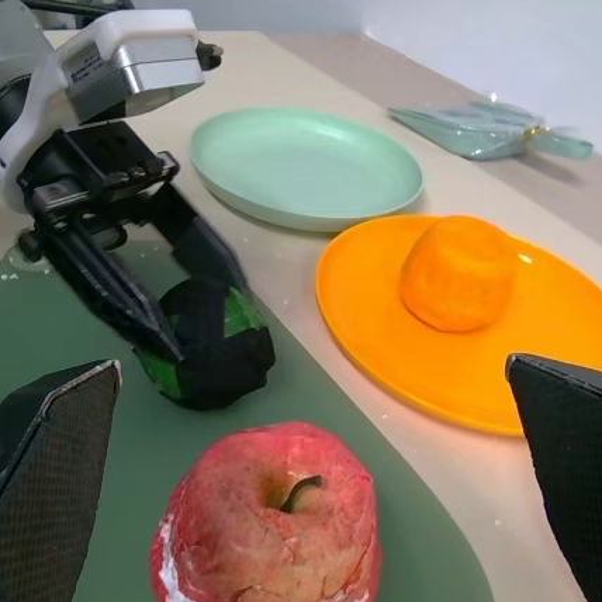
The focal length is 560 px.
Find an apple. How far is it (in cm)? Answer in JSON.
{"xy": [265, 549], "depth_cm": 15.3}
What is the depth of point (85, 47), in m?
0.189
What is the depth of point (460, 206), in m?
0.471
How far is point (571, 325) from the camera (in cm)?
34.8
